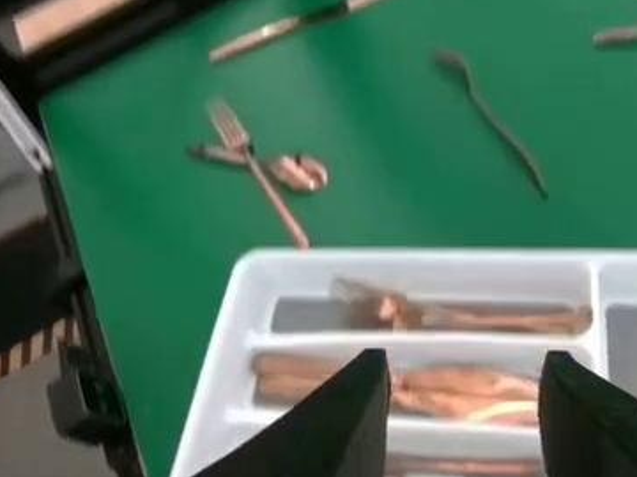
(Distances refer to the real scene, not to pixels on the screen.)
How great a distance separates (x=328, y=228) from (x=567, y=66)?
270mm

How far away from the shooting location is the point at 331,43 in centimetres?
62.9

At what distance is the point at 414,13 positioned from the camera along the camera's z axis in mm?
615

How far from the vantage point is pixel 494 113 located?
0.510 m

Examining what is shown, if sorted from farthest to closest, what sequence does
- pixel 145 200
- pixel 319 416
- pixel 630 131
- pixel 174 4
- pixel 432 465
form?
pixel 174 4
pixel 145 200
pixel 630 131
pixel 432 465
pixel 319 416

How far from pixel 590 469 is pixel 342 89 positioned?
544 mm

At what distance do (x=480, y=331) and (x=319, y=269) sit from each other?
129 millimetres

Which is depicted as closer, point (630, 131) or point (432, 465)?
point (432, 465)

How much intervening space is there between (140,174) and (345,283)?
0.276m

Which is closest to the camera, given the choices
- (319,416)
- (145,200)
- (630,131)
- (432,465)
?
(319,416)

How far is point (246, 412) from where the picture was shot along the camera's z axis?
42.2cm

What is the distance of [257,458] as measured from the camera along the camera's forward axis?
0.209ft

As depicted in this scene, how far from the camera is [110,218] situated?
0.587 metres

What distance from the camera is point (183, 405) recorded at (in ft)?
1.481

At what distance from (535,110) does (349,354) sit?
10.89 inches

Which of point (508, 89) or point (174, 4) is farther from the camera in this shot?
point (174, 4)

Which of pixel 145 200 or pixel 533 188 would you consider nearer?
pixel 533 188

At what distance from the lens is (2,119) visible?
652mm

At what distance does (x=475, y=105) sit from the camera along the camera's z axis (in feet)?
1.711

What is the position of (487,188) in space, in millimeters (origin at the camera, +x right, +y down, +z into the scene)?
(142, -43, 470)

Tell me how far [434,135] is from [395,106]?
0.182 ft

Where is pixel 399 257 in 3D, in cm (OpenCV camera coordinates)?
(5.9, 1.4, 41.1)

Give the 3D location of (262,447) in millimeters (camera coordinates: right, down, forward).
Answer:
(-6, 24, 67)
